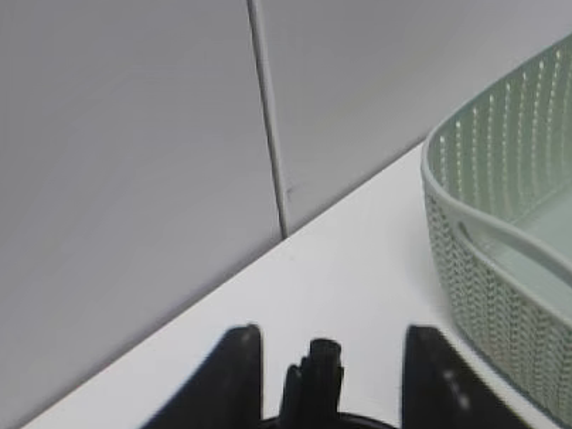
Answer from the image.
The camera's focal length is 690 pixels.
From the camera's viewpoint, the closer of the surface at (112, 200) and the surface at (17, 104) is the surface at (17, 104).
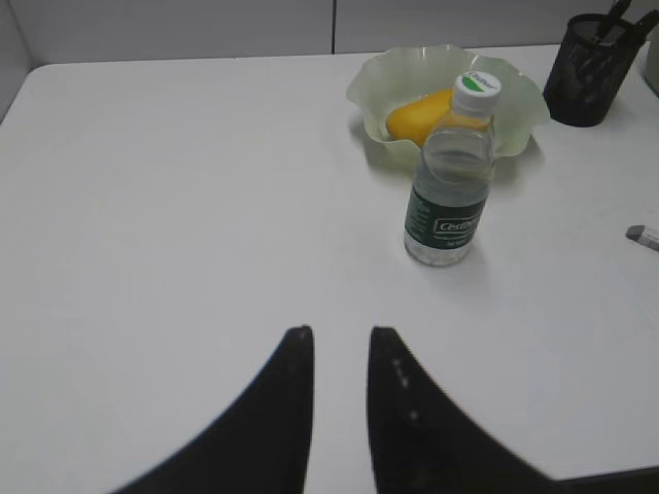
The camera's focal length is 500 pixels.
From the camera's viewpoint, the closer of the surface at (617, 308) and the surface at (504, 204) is the surface at (617, 308).
